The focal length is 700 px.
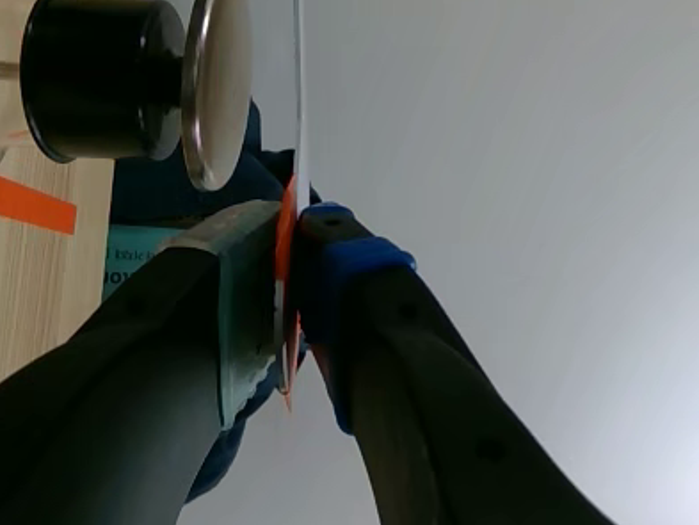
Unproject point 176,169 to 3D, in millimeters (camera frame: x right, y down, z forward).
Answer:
(-142, -77, 571)

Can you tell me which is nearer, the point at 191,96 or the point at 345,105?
the point at 191,96

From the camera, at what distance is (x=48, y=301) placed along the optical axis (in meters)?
0.425

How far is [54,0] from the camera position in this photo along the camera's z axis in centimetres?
14.5

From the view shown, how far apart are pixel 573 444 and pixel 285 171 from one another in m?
1.068

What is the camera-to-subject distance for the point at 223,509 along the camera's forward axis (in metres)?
1.706

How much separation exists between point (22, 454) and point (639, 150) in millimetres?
1091

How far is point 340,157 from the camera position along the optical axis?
3.469 feet

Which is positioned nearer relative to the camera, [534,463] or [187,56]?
[534,463]

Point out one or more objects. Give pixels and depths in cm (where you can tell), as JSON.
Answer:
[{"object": "metal cap disc", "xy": [217, 75], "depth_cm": 14.8}, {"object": "paddle", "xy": [297, 38]}]

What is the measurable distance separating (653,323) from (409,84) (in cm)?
63.4

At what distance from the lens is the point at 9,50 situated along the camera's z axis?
0.143 meters

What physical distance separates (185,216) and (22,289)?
20.8cm

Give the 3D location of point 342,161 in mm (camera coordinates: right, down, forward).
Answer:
(-11, -156, 1059)

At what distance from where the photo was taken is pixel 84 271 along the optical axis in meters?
0.476

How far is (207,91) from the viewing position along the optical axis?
141 mm

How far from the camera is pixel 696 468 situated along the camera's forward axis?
4.952 ft

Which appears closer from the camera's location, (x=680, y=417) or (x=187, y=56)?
(x=187, y=56)
